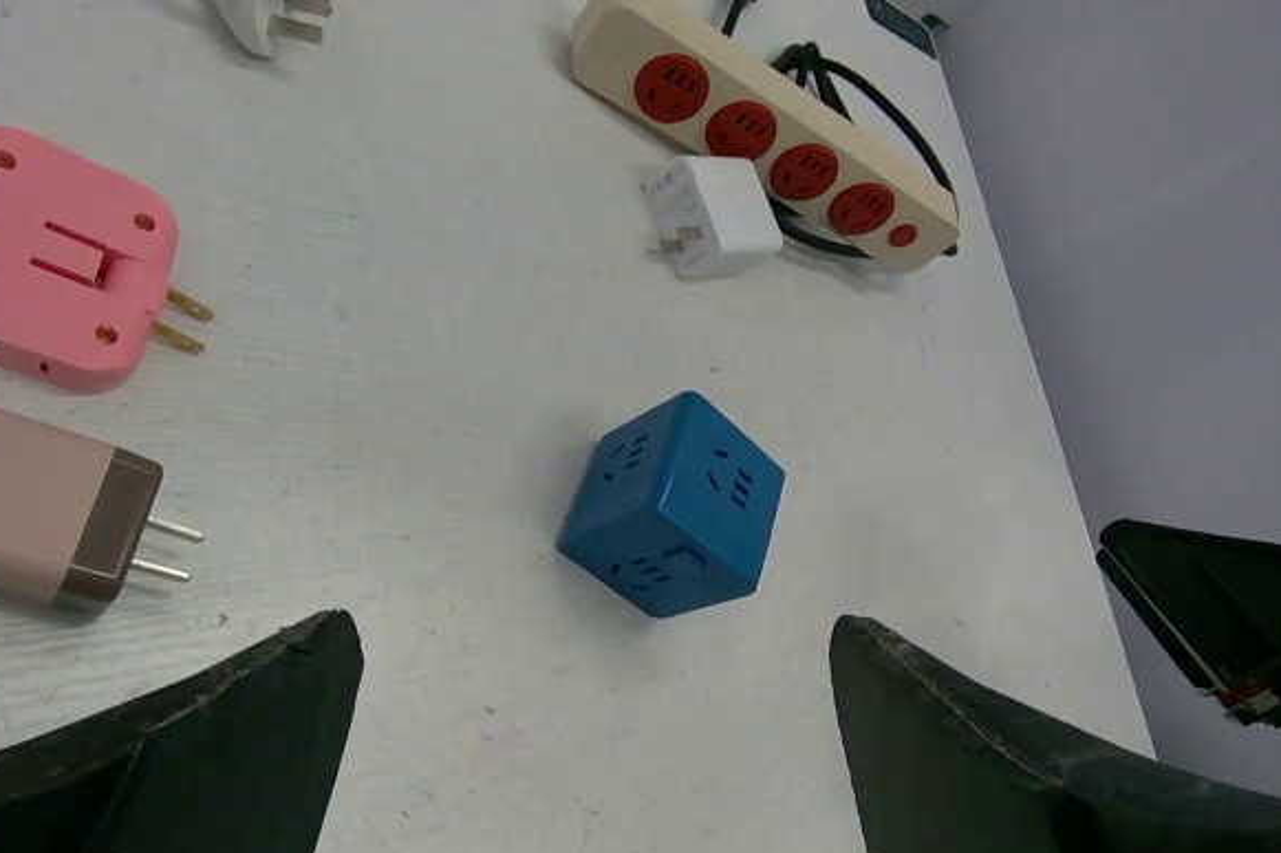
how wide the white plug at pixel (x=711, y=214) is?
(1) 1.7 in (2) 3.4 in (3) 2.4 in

3

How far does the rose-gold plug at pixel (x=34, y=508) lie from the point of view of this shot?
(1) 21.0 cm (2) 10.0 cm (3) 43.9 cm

1

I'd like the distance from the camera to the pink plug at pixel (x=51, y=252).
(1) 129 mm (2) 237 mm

2

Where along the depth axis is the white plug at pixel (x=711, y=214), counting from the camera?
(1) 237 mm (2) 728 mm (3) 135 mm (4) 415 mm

4

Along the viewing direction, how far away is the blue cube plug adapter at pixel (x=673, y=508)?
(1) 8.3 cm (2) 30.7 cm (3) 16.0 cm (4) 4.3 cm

2

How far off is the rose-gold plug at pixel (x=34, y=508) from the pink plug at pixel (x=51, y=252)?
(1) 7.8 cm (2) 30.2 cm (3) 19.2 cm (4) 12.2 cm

1

